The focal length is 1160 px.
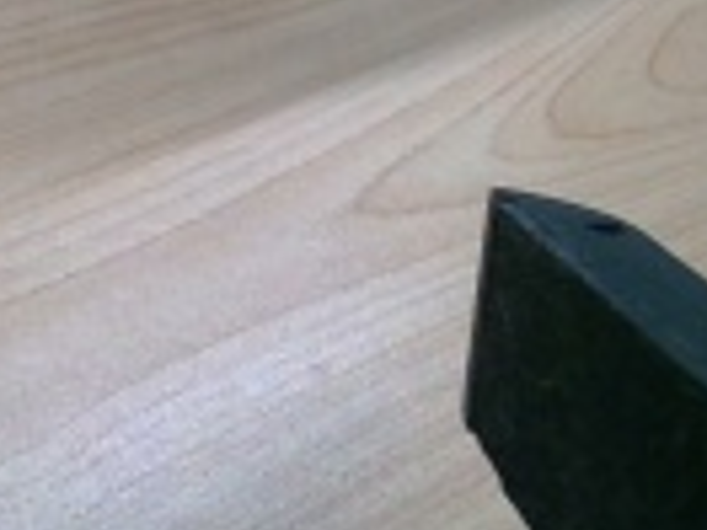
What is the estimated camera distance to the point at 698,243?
206mm

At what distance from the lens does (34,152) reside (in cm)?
17.4

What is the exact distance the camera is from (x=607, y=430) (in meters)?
0.09

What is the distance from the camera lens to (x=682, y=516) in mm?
79

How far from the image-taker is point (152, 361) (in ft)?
0.51

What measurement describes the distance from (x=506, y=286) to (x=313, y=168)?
0.09 m

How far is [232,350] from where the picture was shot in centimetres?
16.1

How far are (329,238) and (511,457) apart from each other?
0.274 feet

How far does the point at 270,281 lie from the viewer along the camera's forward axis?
6.76 inches

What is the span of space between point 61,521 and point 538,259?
0.07m

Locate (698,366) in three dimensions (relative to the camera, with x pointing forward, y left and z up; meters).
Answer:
(0.079, -0.020, -0.006)

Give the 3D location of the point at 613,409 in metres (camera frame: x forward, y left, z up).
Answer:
(0.087, -0.017, -0.010)

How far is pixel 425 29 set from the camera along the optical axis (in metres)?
0.23

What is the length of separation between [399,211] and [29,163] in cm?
5.9

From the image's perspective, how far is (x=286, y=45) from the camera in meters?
0.21

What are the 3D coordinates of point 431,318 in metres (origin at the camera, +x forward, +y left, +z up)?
(0.176, -0.010, -0.008)
